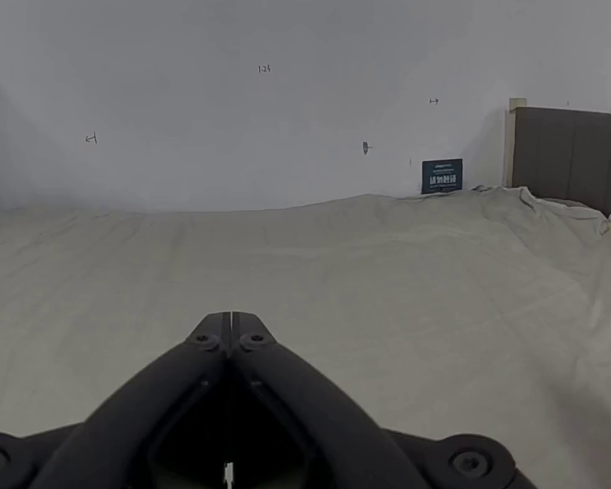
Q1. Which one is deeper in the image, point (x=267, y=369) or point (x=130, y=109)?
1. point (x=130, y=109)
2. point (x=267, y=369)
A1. 1. point (x=130, y=109)

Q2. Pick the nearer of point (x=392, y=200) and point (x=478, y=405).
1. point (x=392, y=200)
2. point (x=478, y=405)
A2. 2. point (x=478, y=405)

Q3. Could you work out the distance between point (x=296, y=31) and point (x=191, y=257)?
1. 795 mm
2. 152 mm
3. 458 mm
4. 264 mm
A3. 1. 795 mm

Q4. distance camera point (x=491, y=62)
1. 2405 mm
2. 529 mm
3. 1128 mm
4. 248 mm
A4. 3. 1128 mm

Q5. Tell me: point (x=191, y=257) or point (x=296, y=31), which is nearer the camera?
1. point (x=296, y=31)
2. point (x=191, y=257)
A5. 2. point (x=191, y=257)

